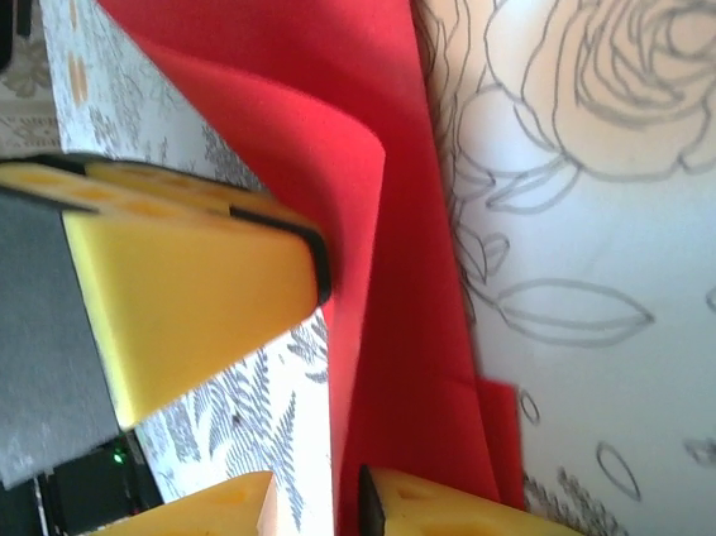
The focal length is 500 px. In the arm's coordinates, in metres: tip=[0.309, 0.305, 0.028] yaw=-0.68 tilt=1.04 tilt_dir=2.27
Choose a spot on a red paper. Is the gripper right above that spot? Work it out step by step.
Red paper: pixel (309, 87)
Spot straight below the gripper: (332, 486)
Gap right in the picture ≈ -0.016 m
Gap up in the picture ≈ 0.073 m
Picture right, in the arm's axes = (cos(yaw), sin(yaw)) = (cos(-0.68), sin(-0.68)) = (0.778, -0.629)
Picture up, in the arm's axes = (-sin(yaw), cos(yaw)) = (0.629, 0.778)
Move = gap right × picture right + gap up × picture up = -0.016 × (0.778, -0.629) + 0.073 × (0.629, 0.778) = (0.033, 0.067) m
Goal = tip + move = (0.309, 0.305) + (0.033, 0.067) = (0.342, 0.372) m
Distance to move = √(0.033² + 0.067²) = 0.075 m
Lined up (within 0.02 m)? 0.075 ≥ 0.02, so no
